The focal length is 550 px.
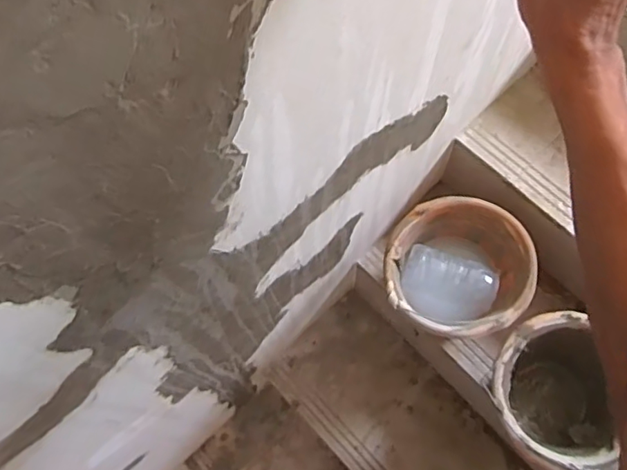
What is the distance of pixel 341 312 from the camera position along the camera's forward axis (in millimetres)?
1225

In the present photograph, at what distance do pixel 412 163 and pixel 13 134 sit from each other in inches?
26.73

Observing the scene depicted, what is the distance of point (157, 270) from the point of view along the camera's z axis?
0.534 meters

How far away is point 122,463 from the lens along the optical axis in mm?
914

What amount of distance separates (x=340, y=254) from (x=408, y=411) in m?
0.407

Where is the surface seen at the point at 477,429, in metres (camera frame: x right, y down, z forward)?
(0.337, 0.400, 1.112)

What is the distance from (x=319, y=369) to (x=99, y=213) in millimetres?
830

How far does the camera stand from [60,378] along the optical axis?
546mm

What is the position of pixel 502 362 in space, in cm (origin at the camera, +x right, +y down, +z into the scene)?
(30.3, 20.4, 86.2)

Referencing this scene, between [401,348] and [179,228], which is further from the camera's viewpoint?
[401,348]

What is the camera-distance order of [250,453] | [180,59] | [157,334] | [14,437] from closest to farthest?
[180,59] → [14,437] → [157,334] → [250,453]

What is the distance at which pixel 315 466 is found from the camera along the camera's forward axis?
1.256 metres

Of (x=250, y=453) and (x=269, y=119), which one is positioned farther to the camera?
(x=250, y=453)

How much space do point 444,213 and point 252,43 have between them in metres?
0.628

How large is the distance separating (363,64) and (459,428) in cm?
84.5

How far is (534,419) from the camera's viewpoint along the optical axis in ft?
3.135

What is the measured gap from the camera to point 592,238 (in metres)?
0.360

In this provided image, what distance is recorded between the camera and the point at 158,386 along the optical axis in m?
0.764

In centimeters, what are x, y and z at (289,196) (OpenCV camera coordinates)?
(-2.7, -4.4, 63.4)

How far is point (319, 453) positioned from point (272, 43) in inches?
42.10

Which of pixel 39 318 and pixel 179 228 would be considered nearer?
pixel 39 318

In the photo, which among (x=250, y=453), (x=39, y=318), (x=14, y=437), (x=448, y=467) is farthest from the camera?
(x=250, y=453)

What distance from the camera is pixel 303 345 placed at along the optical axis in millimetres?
1188
